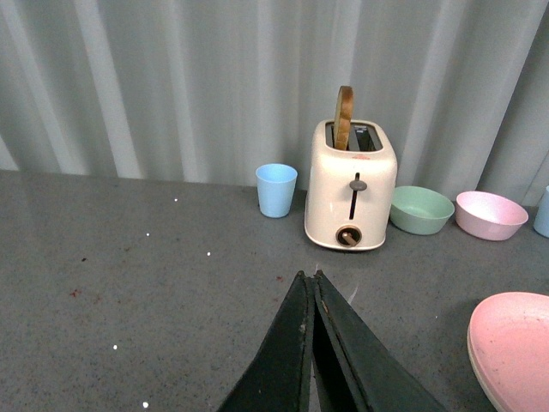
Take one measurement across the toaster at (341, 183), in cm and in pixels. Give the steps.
True size ≈ 12.5 cm
Endpoints: (310, 180), (393, 189)
Apparent size = √((393 - 310)² + (189 - 180)²) = 83 px
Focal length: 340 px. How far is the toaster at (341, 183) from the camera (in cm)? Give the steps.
Distance from the camera = focal length × true size / apparent size = 340 × 12.5 / 83 = 51.2 cm
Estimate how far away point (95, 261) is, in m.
0.531
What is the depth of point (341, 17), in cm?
56.9
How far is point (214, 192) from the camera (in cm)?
73.8
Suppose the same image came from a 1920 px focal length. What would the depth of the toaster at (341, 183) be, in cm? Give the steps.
Distance from the camera = focal length × true size / apparent size = 1920 × 12.5 / 83 = 289.2 cm
